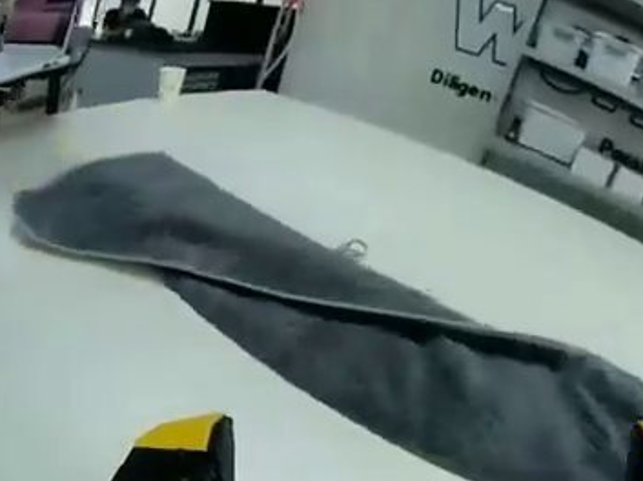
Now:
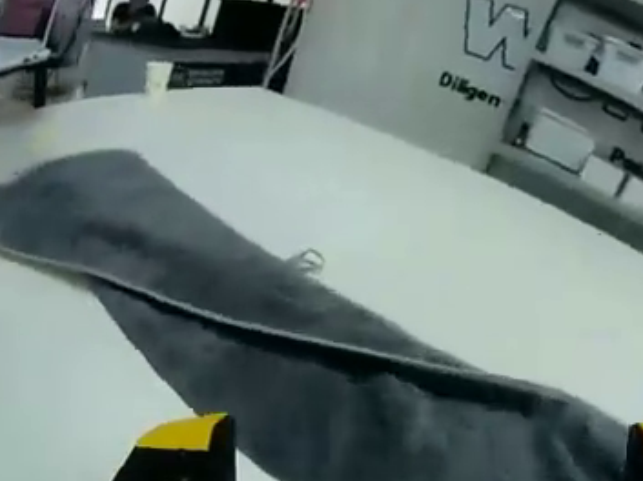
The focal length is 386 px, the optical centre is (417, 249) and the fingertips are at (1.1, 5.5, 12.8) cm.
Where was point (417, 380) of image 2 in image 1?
[467, 341]
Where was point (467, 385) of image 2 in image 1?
[508, 344]
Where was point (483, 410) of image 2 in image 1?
[521, 365]
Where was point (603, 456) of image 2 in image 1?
[619, 400]
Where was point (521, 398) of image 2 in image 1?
[552, 355]
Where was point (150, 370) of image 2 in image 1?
[236, 348]
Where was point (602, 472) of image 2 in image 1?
[619, 411]
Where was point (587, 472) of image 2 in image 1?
[608, 411]
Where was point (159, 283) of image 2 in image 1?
[233, 270]
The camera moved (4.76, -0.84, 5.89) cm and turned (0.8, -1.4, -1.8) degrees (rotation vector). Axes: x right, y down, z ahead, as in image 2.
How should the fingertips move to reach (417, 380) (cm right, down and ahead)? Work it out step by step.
Same point in image 1: (467, 341)
Lens distortion: small
With the camera's turn undone = (467, 341) rotated by (-0.8, 1.4, 1.8) degrees = (474, 349)
Parallax in x = 474 - 417 = 57 px
Pixels from centre = 474 - 417 = 57 px
Depth = (focal length × move right - pixels from centre × move ahead) / parallax = (386 × 4.76 - 57 × 5.89) / 57 = (1837.36 - 335.73) / 57 = 1501.63 / 57 = 26.3 cm
Right of the camera ≈ 0.0 cm
Down from the camera ≈ 9.3 cm
From the fingertips = (right, down, depth) - fingertips = (0.0, 9.3, 26.3) - (1.1, 5.5, 12.8) = (-1.1, 3.8, 13.5) cm
Would the fingertips close on that exact spot? no
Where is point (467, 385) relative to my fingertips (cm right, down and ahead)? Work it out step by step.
Same point in image 1: (508, 344)
Lens distortion: small
With the camera's turn undone = (508, 344) rotated by (-0.8, 1.4, 1.8) degrees = (515, 353)
Parallax in x = 515 - 467 = 48 px
Pixels from centre = 515 - 417 = 98 px
Depth = (focal length × move right - pixels from centre × move ahead) / parallax = (386 × 4.76 - 98 × 5.89) / 48 = (1837.36 - 577.22) / 48 = 1260.14 / 48 = 26.3 cm
Right of the camera ≈ 3.5 cm
Down from the camera ≈ 9.7 cm
From the fingertips = (right, down, depth) - fingertips = (3.5, 9.7, 26.3) - (1.1, 5.5, 12.8) = (2.4, 4.2, 13.5) cm
Would the fingertips close on that exact spot? no
